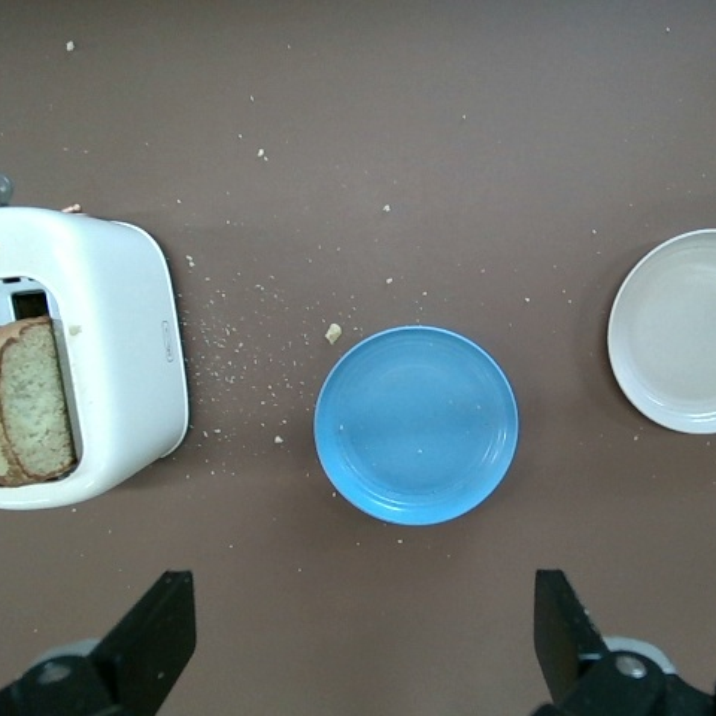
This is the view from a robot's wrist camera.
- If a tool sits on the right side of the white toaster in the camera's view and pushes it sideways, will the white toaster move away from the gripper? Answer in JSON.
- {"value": "yes"}
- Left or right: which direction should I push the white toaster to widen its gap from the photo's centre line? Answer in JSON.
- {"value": "left"}
